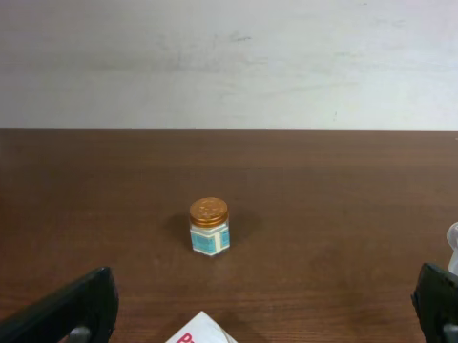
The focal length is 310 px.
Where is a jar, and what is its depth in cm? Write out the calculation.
Position in the image: (209, 230)
Opposite edges: (208, 198), (210, 254)
Apparent size = √((210 - 208)² + (254 - 198)²) = 56 px
Real size ≈ 5.8 cm
Distance from the camera = focal length · real size / apparent size = 310 · 5.8 / 56 = 32.1 cm
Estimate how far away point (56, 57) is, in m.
0.55
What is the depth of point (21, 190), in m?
0.43
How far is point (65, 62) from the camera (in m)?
0.56
